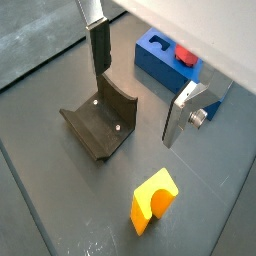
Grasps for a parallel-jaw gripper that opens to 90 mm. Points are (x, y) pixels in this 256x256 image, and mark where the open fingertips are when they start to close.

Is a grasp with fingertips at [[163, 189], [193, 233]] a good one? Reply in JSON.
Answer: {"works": false, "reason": "finger_hits_object"}

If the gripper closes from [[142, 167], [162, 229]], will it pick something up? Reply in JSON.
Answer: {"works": true}

